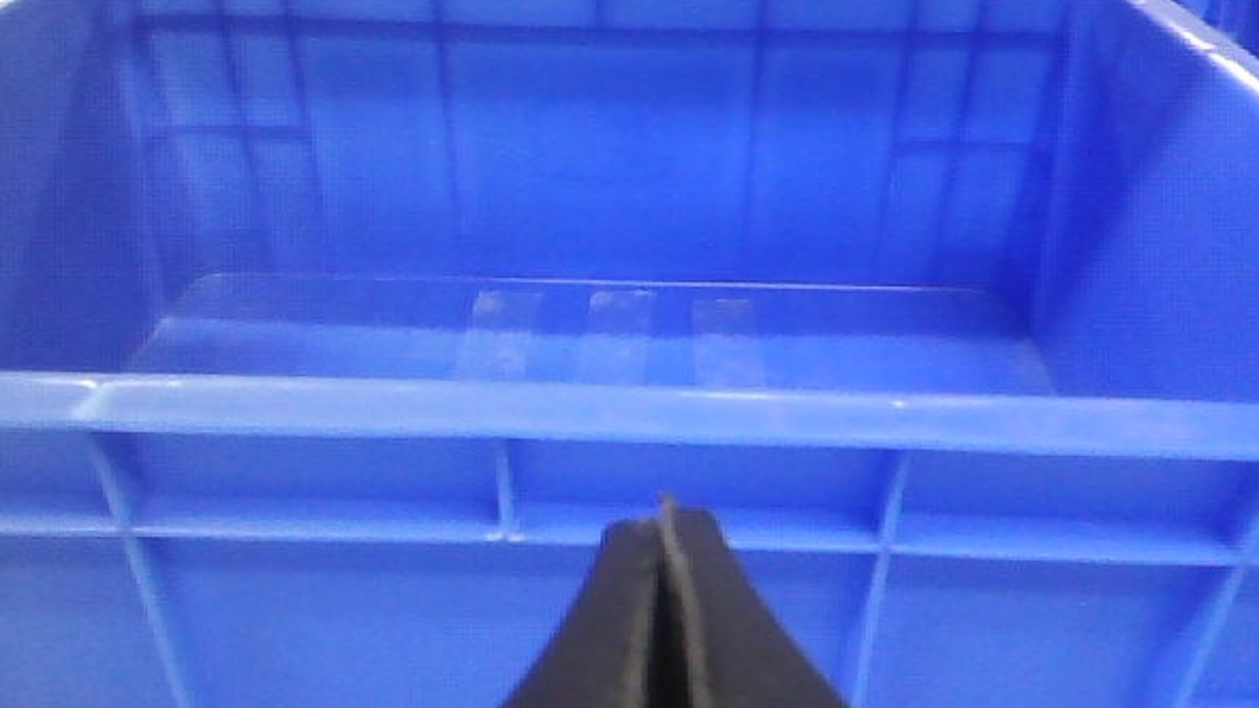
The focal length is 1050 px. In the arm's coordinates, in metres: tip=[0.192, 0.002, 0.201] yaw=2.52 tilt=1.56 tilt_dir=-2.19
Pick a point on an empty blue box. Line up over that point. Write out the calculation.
Empty blue box: at (605, 405)
Spot straight below the gripper: (666, 693)
Error right in the image: about -0.010 m
Error up in the image: about 0.062 m
Image right, in the arm's axes = (cos(yaw), sin(yaw)) = (cos(2.52), sin(2.52)) = (-0.813, 0.582)
Image up, in the arm's axes = (-sin(yaw), cos(yaw)) = (-0.582, -0.813)
Move = error right * image right + error up * image up = -0.010 * (-0.813, 0.582) + 0.062 * (-0.582, -0.813) = (-0.028, -0.056) m
New position = tip + move = (0.192, 0.002) + (-0.028, -0.056) = (0.164, -0.054) m
Distance to move = sqrt((-0.028)^2 + (-0.056)^2) = 0.063 m
Lined up to begin with (within 0.02 m)? 0.063 >= 0.02, so no
